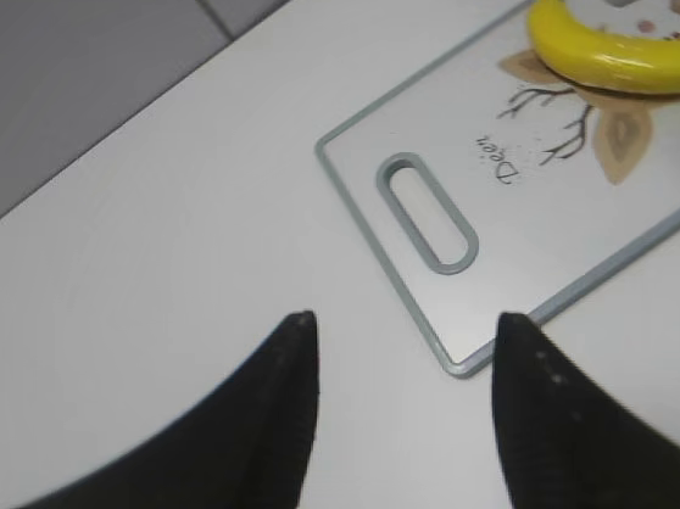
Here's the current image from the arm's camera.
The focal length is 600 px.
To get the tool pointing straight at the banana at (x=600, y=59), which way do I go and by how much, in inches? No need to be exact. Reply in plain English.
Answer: Needs 5 inches to the right and 1 inch up to point at the banana.
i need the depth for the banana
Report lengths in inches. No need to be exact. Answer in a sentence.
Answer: It's about 16 inches away.
